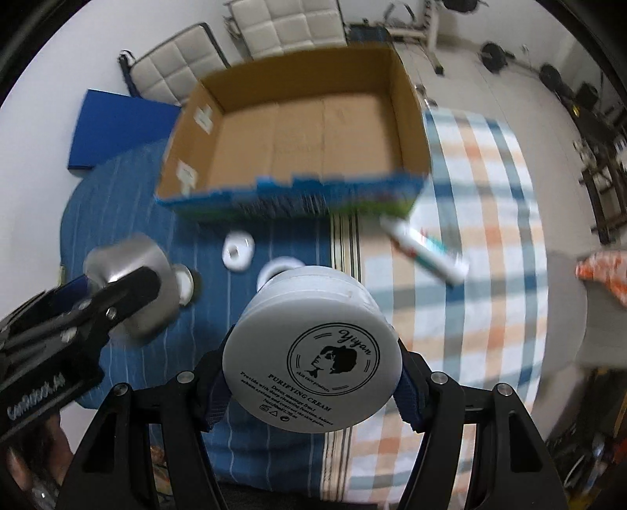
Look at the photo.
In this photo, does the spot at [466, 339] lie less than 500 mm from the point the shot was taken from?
Yes.
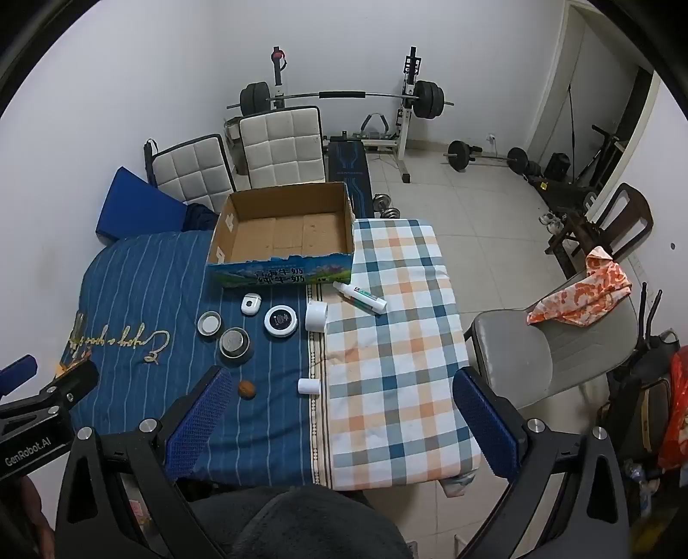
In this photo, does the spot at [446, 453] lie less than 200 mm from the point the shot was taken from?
No.
